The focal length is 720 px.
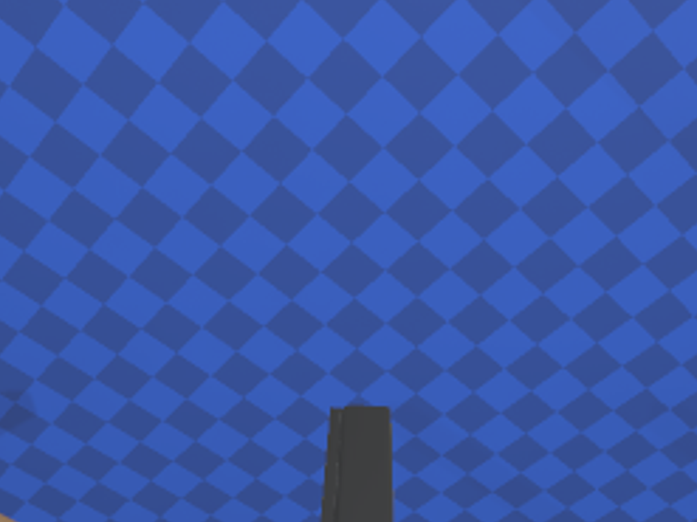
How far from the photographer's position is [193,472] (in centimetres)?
28.3

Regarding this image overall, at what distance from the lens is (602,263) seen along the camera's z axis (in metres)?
0.233

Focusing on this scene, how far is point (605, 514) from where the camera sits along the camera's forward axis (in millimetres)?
292

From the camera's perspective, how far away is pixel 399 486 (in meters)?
0.285

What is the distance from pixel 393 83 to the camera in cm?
20.5
